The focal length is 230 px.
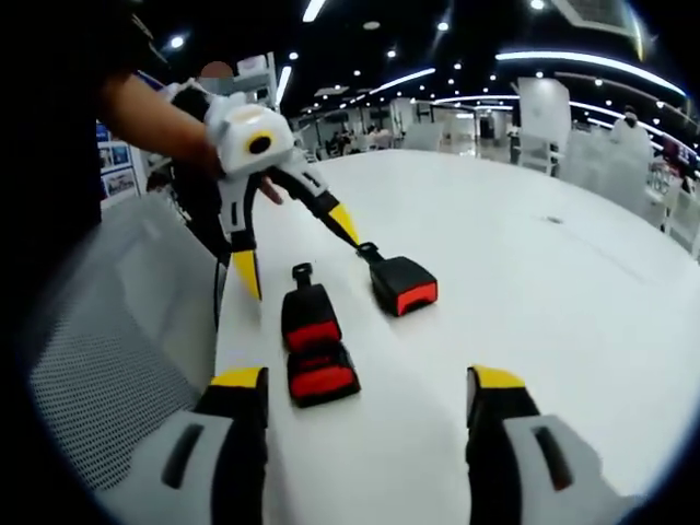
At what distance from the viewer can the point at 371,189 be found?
63.8 centimetres

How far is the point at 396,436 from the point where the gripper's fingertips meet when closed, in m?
0.056

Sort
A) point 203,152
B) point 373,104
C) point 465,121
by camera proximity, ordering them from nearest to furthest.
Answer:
point 203,152 → point 465,121 → point 373,104

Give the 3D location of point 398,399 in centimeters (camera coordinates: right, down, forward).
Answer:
(3.0, 9.7, 14.7)

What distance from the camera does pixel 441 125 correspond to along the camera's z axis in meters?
1.303

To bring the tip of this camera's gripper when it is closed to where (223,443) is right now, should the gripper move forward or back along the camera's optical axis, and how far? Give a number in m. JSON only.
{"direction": "back", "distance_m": 0.063}

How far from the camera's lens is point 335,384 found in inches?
5.59

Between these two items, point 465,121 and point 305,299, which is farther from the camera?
point 465,121

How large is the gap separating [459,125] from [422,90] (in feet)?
4.671

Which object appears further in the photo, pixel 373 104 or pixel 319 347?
pixel 373 104

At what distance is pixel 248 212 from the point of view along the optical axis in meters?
0.216

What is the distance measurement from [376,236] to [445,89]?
665.9 cm

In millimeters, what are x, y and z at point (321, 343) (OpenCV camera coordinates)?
(-30, 62, 178)

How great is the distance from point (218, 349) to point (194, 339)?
0.151 feet

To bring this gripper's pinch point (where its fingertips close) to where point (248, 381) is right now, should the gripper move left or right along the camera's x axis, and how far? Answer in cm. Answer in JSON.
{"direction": "left", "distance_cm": 7.3}

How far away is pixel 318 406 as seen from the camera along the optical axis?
0.492ft

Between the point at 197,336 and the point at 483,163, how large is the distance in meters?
1.220

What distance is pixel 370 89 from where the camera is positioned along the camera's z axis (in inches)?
187.05

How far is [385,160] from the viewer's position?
1.131 m

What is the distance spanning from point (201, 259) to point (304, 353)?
271 millimetres

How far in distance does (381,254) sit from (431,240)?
0.085 meters

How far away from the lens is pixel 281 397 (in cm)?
15.8

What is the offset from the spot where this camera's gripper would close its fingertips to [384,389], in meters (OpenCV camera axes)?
(0.016, 0.030, 0.031)

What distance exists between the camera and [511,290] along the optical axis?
219 millimetres

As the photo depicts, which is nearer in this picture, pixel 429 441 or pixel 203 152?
pixel 429 441

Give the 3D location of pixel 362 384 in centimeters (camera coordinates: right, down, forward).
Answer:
(0.4, 9.0, 16.3)

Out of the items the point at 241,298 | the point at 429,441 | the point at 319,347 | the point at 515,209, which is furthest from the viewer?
the point at 515,209
